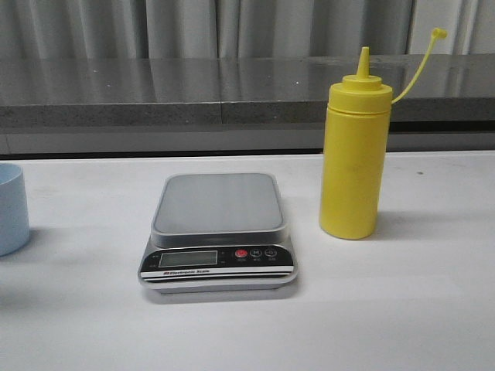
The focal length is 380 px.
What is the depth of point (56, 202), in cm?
50.9
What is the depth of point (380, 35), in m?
1.272
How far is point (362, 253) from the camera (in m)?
0.399
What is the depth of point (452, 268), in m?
0.372
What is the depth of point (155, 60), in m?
1.210
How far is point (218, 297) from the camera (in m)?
0.342
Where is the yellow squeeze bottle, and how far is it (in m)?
(360, 108), 0.368 m
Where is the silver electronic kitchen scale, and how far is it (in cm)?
(218, 243), 37.9 cm
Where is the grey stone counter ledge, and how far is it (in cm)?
(447, 91), 123.0 cm
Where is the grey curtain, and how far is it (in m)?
(30, 29), 1.260 m
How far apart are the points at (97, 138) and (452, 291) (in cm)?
58.0
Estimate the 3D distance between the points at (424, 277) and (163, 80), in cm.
106.6
